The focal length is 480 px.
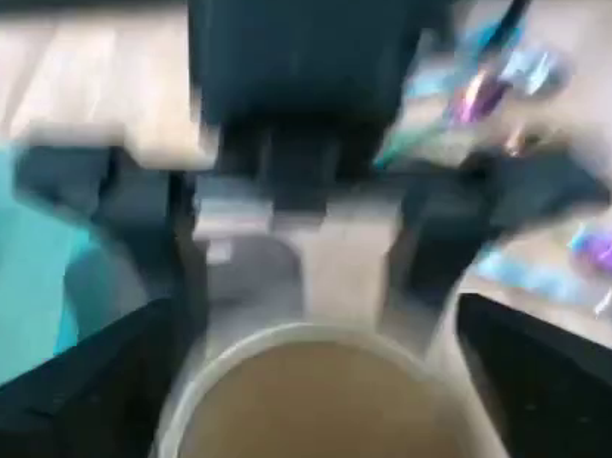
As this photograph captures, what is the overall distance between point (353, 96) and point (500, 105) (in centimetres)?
34.8

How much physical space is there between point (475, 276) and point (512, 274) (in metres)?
0.025

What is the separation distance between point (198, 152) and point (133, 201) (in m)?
0.271

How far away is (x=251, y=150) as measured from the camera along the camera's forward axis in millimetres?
143

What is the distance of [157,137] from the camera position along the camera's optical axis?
40.8 centimetres

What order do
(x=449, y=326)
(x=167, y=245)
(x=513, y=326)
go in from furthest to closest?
(x=449, y=326)
(x=167, y=245)
(x=513, y=326)

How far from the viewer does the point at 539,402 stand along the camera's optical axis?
0.266ft

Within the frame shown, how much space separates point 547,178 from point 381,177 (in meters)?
0.048

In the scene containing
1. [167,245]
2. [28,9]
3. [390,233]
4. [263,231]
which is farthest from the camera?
[28,9]

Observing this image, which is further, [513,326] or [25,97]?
[25,97]

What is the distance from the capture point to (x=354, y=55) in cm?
10.1

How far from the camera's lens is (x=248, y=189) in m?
0.153

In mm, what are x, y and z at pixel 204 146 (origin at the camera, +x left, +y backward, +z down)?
(87, -401, -70)

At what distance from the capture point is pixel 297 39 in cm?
10.0

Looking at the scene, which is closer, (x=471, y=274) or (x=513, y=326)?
(x=513, y=326)

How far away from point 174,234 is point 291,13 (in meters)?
0.072

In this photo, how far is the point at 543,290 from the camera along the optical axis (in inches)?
13.41

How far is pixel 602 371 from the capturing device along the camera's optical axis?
71 millimetres

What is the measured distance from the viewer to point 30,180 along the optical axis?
136 millimetres

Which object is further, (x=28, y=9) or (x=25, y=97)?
(x=28, y=9)

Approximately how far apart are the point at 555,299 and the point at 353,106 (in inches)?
11.17

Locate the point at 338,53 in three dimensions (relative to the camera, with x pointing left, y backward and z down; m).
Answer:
(-0.007, -0.101, -0.037)

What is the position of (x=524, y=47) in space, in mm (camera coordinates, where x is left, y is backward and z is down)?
(-196, -444, -164)
